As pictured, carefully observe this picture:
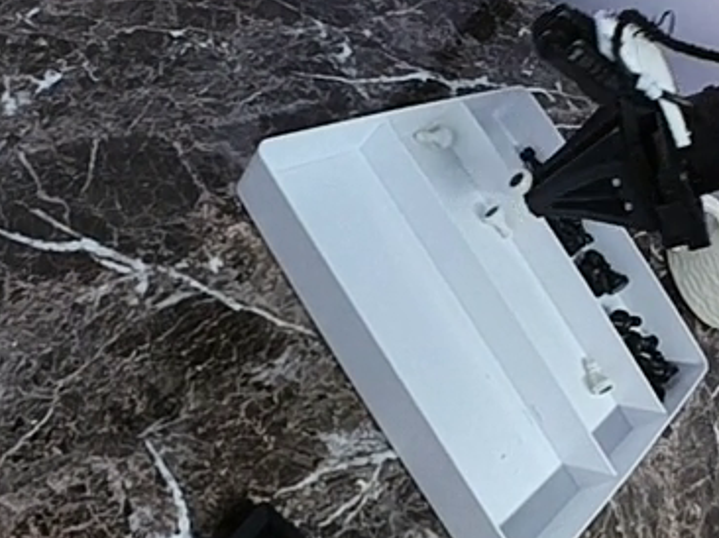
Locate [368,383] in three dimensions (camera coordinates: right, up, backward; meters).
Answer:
(0.004, -0.058, -0.335)

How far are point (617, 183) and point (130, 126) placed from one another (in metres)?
0.275

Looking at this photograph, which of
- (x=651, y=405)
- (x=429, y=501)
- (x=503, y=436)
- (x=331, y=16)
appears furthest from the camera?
(x=331, y=16)

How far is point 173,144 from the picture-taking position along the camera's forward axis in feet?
1.186

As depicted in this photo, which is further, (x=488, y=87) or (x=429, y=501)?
(x=488, y=87)

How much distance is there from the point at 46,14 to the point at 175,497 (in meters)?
0.285

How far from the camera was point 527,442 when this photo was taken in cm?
38.3

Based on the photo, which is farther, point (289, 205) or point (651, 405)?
point (651, 405)

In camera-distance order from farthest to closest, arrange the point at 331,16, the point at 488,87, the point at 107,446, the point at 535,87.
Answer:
the point at 535,87 → the point at 488,87 → the point at 331,16 → the point at 107,446

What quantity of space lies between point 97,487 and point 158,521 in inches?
1.16

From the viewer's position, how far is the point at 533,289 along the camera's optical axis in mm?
453

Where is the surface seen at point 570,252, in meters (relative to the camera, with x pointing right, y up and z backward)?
(0.156, 0.013, -0.483)

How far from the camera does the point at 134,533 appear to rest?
0.257 m

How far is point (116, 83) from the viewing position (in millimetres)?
360

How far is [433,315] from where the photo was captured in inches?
15.51

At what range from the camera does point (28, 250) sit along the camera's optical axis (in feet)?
0.954

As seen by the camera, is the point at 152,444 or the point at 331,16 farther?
the point at 331,16

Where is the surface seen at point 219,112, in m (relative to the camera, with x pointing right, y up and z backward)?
(-0.084, 0.092, -0.388)

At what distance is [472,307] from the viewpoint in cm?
40.5

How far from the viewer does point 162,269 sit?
1.058ft

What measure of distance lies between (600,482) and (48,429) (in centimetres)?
30.3

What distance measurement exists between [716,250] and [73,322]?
49.6cm

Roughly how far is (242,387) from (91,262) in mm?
94
